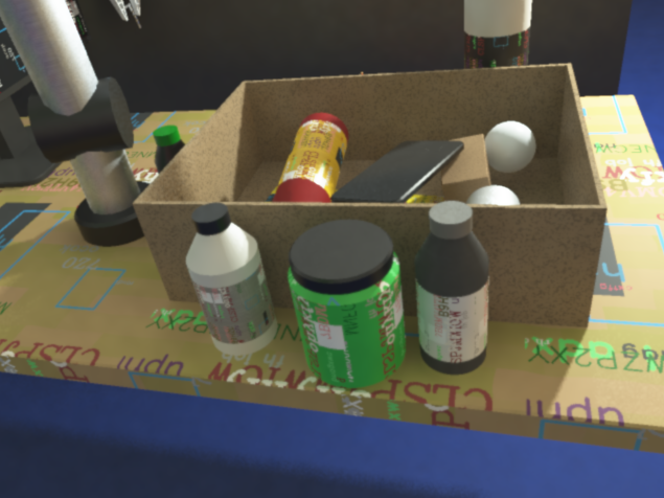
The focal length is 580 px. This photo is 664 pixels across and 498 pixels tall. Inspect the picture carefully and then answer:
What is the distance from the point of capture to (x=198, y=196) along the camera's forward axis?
64.8 centimetres

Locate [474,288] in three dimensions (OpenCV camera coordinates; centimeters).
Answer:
(10.3, 2.9, 42.8)

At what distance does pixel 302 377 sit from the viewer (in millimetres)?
498

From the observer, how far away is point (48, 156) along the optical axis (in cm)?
64.1

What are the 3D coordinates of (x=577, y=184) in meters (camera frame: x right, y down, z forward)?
(0.230, -0.060, 0.553)

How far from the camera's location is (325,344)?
17.74 inches

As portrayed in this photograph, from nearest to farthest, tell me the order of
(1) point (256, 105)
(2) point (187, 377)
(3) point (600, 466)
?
(2) point (187, 377), (1) point (256, 105), (3) point (600, 466)

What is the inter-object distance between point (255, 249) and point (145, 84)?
878mm

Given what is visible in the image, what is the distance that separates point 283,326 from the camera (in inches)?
21.69

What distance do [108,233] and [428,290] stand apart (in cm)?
42.5

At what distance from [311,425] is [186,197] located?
2.619ft

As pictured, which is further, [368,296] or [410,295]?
[410,295]

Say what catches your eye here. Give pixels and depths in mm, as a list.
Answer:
- bottle [230,283]: 480 mm
- ball [509,146]: 641 mm
- jar [348,302]: 421 mm
- phone [399,173]: 585 mm

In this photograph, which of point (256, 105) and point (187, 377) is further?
point (256, 105)

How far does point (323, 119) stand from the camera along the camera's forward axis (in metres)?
0.684

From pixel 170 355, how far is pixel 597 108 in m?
0.668

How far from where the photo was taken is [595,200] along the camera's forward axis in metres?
0.457

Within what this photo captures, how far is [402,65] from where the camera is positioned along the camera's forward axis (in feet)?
3.531
